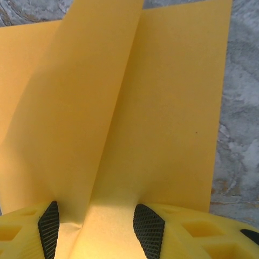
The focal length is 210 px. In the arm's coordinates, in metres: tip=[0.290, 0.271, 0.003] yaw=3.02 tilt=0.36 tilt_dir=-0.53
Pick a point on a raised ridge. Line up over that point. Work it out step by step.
Raised ridge: at (88, 108)
Spot straight below the gripper: (102, 208)
Error right in the picture ~ -0.004 m
Error up in the picture ~ 0.045 m
Picture right, in the arm's axes = (cos(yaw), sin(yaw)) = (cos(3.02), sin(3.02)) = (-0.993, 0.121)
Picture up, in the arm's axes = (-sin(yaw), cos(yaw)) = (-0.121, -0.993)
Move = error right * picture right + error up * picture up = -0.004 * (-0.993, 0.121) + 0.045 * (-0.121, -0.993) = (-0.001, -0.045) m
New position = tip + move = (0.290, 0.271) + (-0.001, -0.045) = (0.289, 0.226) m
Length of the move = sqrt((-0.001)**2 + (-0.045)**2) = 0.045 m
Lined up before moving (within 0.02 m)? 0.045 >= 0.02, so no
